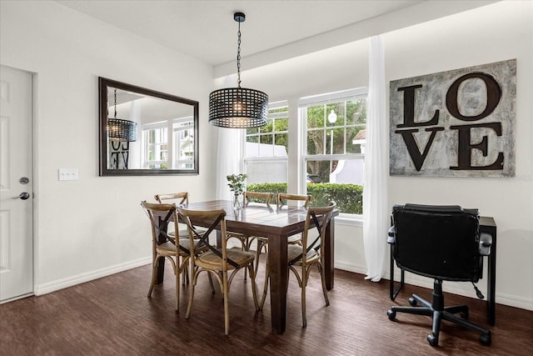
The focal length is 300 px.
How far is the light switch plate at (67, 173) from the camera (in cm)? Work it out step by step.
Opposite edges: (58, 174), (78, 174)
True size ≈ 20.9 cm
Apparent size = 78 − 58 = 20 px
Distance from the camera = focal length × true size / apparent size = 300 × 20.9 / 20 = 313.5 cm
